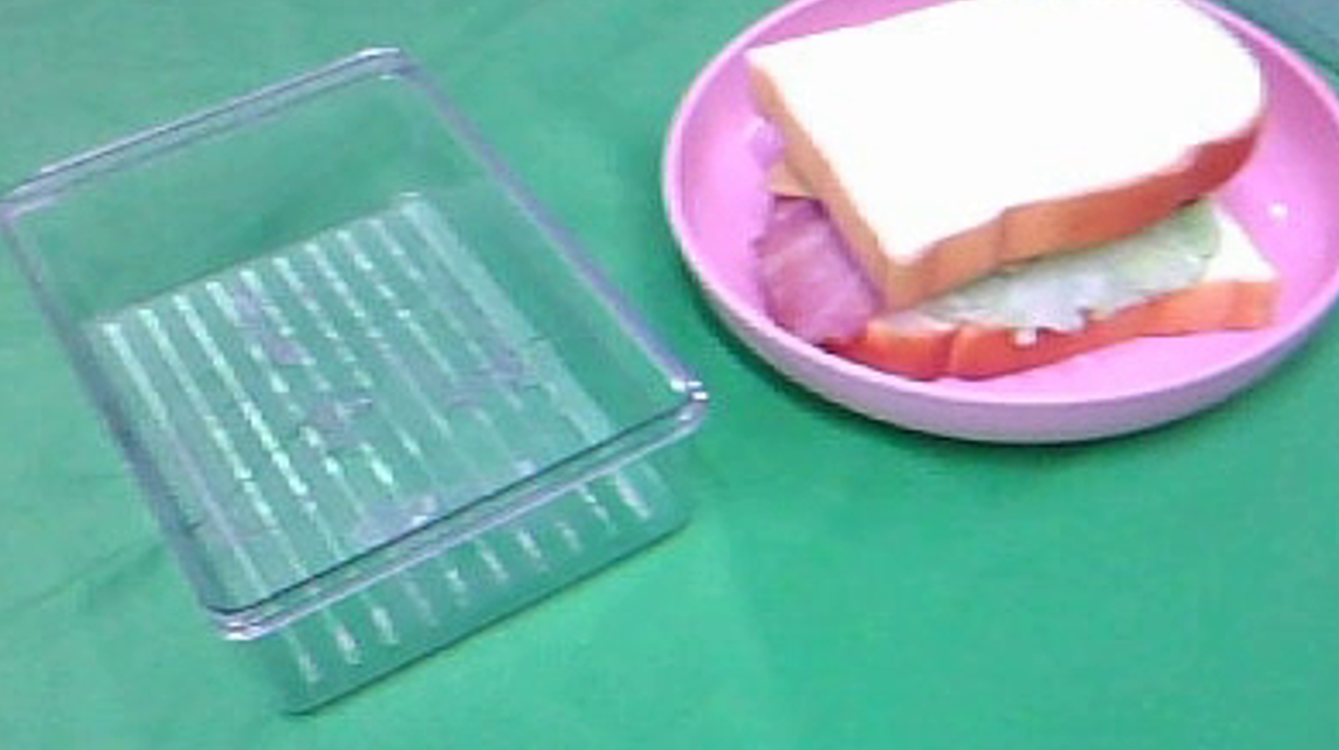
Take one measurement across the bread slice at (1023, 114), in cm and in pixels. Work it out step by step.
Physical size ≈ 13.5 cm
Opposite edges: (807, 186), (1242, 43)
Size in pixels = √((1242 - 807)² + (186 - 43)²) = 458 px
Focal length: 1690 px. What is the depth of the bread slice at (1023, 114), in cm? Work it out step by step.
Depth = focal length · physical size / size in pixels = 1690 · 13.5 / 458 = 49.8 cm
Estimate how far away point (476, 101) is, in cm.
59.2
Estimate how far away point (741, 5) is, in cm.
62.3
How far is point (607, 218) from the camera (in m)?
0.548
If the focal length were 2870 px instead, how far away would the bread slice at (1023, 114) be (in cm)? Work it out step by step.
Depth = focal length · physical size / size in pixels = 2870 · 13.5 / 458 = 84.6 cm
